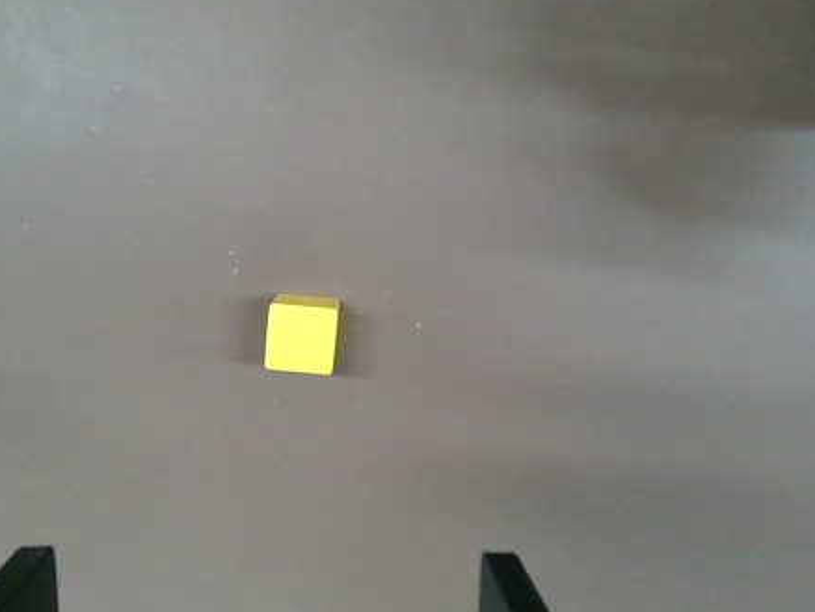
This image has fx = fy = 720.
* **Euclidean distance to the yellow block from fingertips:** 36.2 cm
